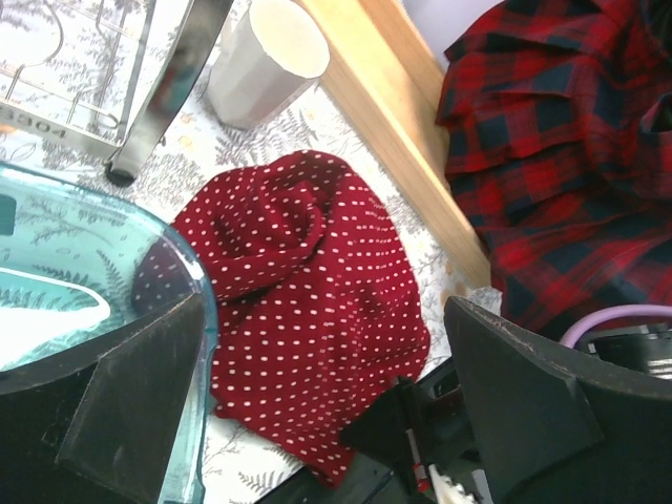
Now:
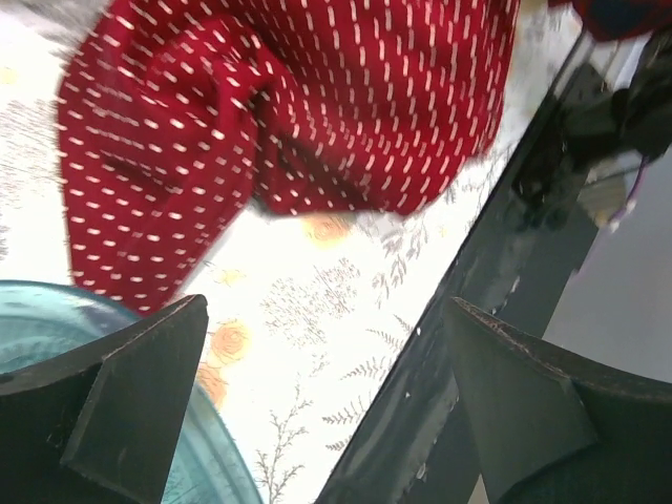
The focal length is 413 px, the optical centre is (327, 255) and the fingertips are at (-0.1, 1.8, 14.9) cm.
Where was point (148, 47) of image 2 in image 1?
[281, 183]
